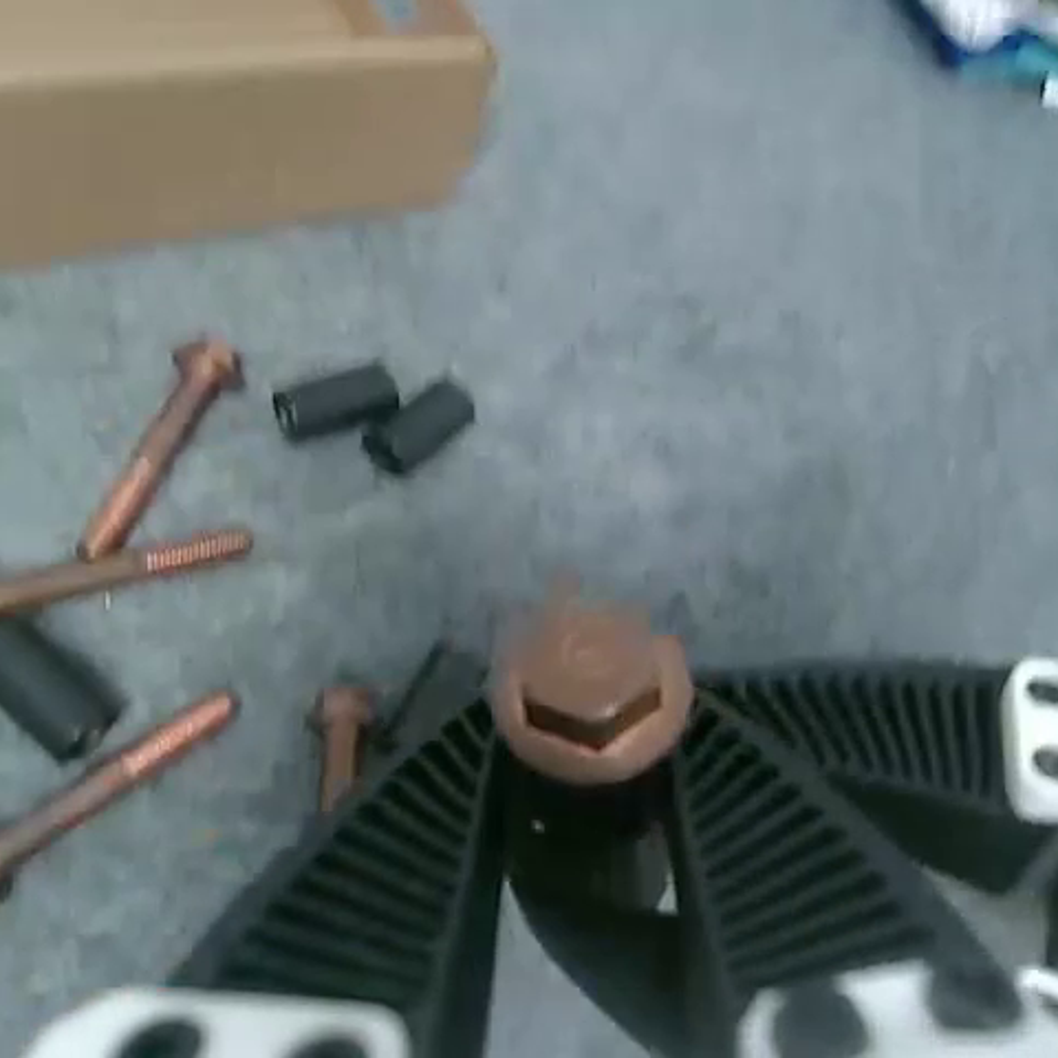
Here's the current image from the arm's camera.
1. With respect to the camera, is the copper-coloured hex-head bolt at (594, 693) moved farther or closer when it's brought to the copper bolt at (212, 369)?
farther
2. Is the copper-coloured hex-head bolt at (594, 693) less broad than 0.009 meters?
no
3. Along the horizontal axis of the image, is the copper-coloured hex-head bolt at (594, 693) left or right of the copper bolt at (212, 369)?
right
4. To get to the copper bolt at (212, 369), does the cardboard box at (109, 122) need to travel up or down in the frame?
down
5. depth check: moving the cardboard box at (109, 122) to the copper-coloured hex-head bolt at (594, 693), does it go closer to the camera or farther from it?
closer
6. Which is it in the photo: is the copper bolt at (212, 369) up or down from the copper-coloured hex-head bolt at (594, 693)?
up
